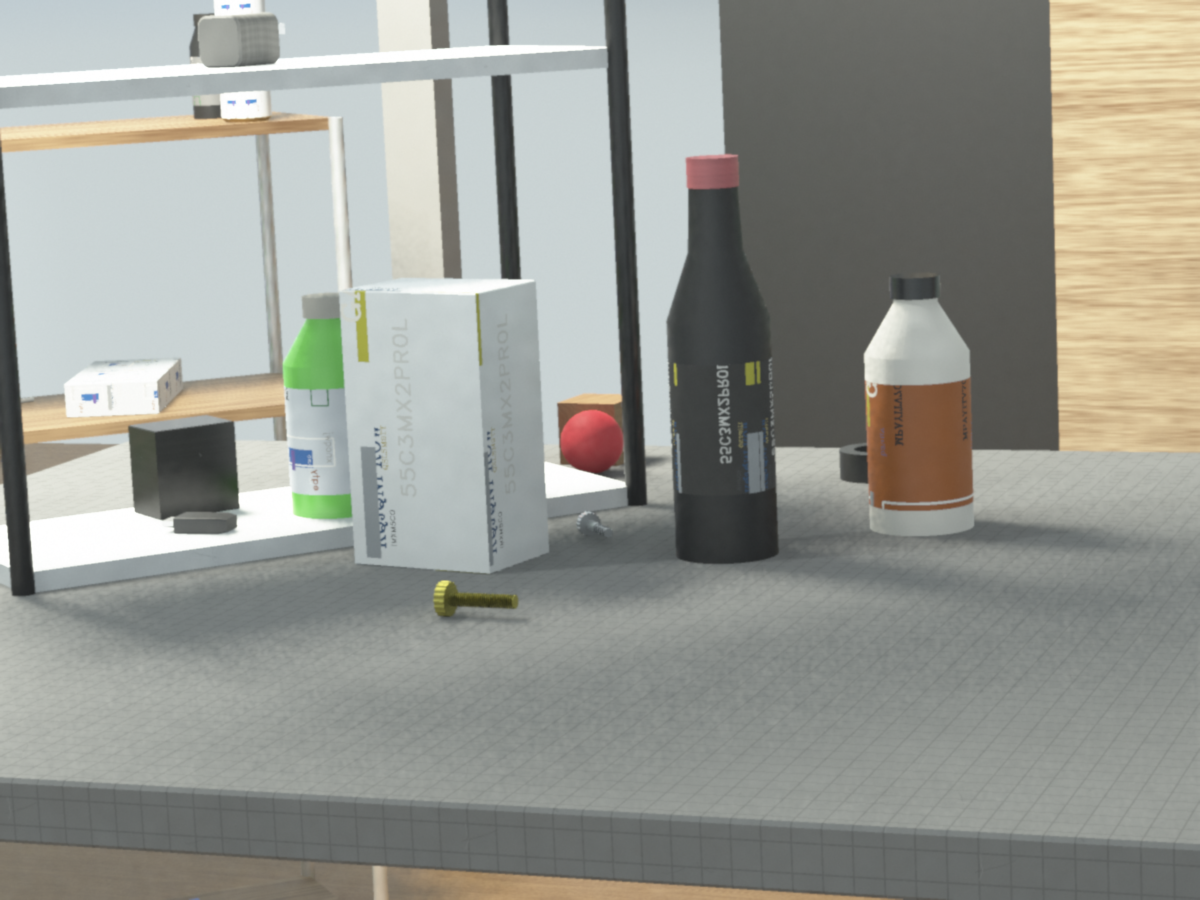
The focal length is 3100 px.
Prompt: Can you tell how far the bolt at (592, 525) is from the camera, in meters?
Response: 1.87 m

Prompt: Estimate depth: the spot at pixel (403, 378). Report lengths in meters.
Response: 1.79 m

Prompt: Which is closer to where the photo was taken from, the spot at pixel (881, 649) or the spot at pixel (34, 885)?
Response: The spot at pixel (881, 649)

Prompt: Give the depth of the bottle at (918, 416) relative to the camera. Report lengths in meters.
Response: 1.82 m

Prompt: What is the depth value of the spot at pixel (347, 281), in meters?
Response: 3.32 m

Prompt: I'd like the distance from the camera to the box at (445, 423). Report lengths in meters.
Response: 1.78 m

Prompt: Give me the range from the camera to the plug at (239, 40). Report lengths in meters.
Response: 1.87 m

